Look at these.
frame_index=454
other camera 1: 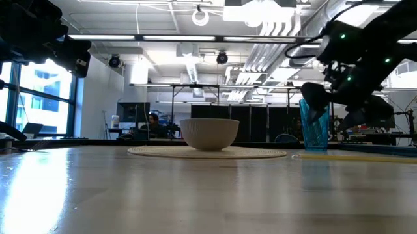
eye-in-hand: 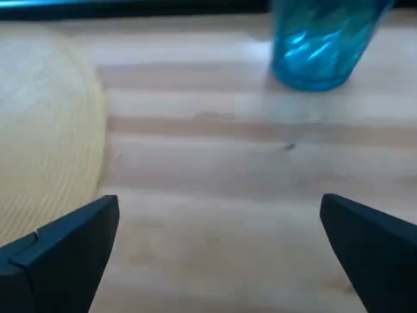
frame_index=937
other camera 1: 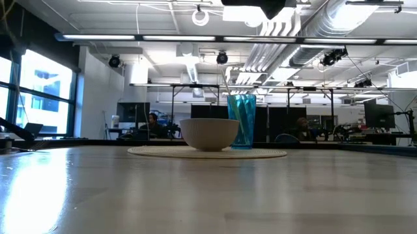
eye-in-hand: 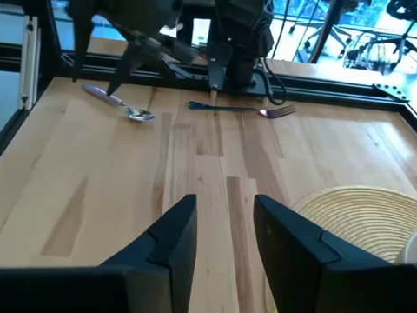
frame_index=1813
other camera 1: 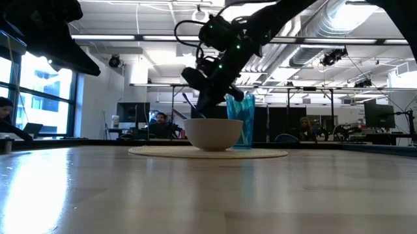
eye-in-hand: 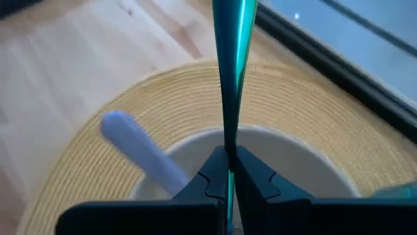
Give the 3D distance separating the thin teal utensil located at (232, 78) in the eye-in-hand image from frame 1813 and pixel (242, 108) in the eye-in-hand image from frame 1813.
~147 mm.
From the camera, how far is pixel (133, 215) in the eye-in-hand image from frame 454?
~179 mm.
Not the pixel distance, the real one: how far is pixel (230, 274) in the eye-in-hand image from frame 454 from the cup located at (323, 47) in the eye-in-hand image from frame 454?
~152 mm.
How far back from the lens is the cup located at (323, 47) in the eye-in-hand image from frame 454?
~184 mm.
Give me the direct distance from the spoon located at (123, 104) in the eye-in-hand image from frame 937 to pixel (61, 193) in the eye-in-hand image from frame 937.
~209 mm.
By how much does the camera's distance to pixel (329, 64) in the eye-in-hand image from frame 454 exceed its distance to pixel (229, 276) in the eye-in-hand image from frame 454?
~38 mm.
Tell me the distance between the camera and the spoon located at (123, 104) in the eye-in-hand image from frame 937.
~506 mm.
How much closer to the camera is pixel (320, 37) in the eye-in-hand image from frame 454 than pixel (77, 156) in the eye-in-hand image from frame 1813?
34 mm.
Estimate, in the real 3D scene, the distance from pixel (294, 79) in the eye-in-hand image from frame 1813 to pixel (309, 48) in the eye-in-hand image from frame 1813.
~45 mm.
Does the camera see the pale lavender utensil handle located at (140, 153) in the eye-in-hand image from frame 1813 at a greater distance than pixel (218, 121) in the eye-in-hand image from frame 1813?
No.
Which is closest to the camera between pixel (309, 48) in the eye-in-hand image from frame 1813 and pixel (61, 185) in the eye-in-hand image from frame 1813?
Pixel (61, 185) in the eye-in-hand image from frame 1813.
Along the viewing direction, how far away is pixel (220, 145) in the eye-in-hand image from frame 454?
~198 mm.
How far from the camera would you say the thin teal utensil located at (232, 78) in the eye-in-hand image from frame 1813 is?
~85 mm.
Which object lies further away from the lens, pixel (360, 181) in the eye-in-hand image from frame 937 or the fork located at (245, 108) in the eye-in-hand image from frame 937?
The fork located at (245, 108) in the eye-in-hand image from frame 937.
